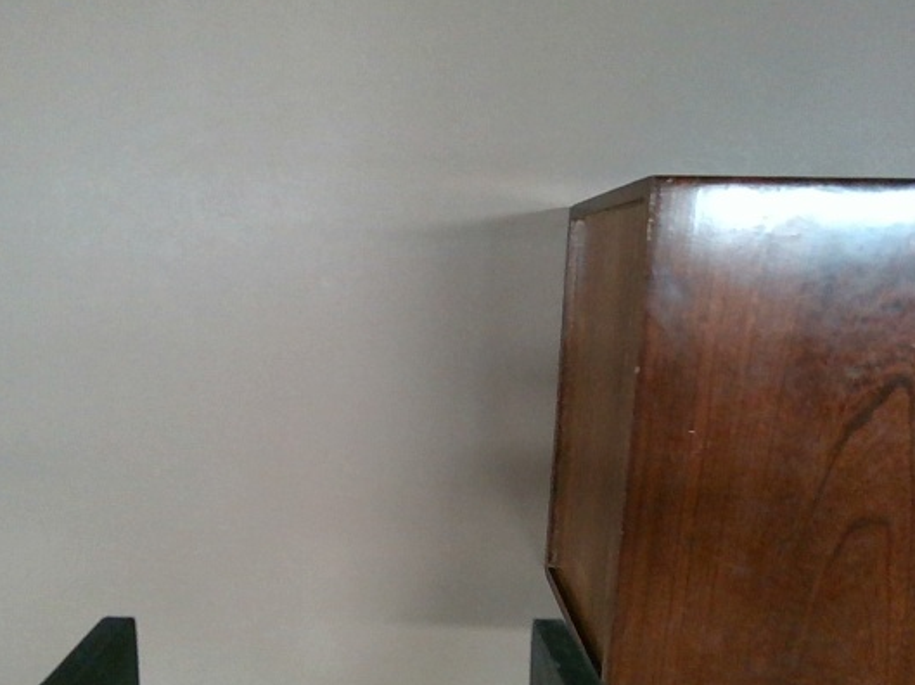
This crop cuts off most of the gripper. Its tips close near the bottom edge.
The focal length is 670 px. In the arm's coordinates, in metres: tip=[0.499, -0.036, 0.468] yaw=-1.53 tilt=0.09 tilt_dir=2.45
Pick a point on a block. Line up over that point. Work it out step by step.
Block: pixel (737, 531)
Spot straight below the gripper: (395, 389)
Offset right in the picture ≈ 0.223 m
Offset up in the picture ≈ -0.065 m
Picture right, in the arm's axes = (cos(yaw), sin(yaw)) = (cos(-1.53), sin(-1.53)) = (0.041, -0.999)
Picture up, in the arm's axes = (-sin(yaw), cos(yaw)) = (0.999, 0.041)
Move = offset right × picture right + offset up × picture up = 0.223 × (0.041, -0.999) + (-0.065) × (0.999, 0.041) = (-0.056, -0.225) m
Target = tip + move = (0.499, -0.036) + (-0.056, -0.225) = (0.443, -0.261) m
Length of the move = √((-0.056)² + (-0.225)²) = 0.232 m
Lined up before moving (within 0.02 m)? 0.232 ≥ 0.02, so no
